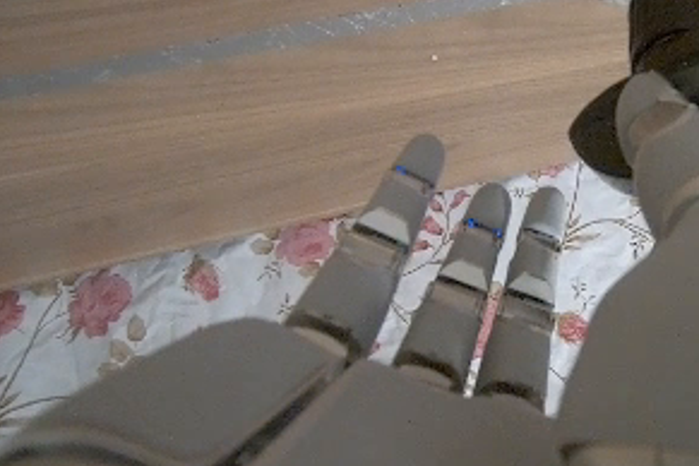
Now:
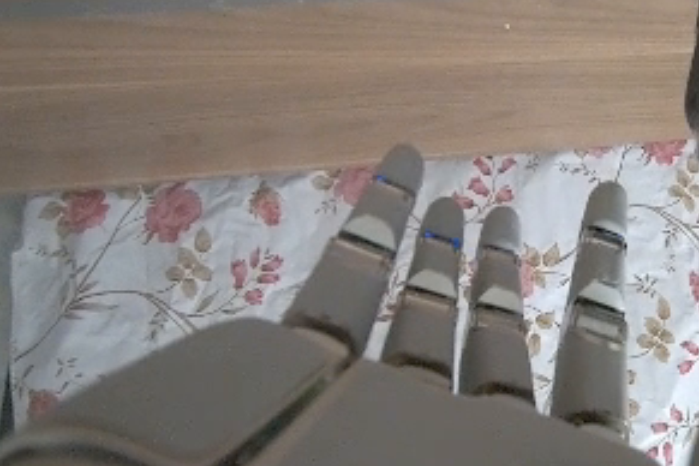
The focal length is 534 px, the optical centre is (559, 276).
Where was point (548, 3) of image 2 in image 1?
[475, 28]
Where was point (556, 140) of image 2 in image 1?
[507, 166]
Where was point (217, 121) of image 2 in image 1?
[131, 200]
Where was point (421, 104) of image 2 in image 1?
[355, 150]
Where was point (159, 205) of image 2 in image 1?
[83, 297]
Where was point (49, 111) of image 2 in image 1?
out of view
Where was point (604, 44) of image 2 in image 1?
[540, 62]
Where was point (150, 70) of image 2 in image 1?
[40, 158]
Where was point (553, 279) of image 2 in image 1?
hidden
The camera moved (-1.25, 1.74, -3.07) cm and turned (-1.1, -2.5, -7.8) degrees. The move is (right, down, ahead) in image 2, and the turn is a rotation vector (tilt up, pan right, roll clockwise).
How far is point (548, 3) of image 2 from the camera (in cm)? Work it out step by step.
Match in image 1: (475, 28)
Lens distortion: small, but non-square pixels can throw off triangulation
Estimated depth ~ 42.3 cm
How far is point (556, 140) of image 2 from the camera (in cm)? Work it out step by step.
Match in image 1: (507, 166)
Lens distortion: small, but non-square pixels can throw off triangulation
Estimated depth ~ 62.6 cm
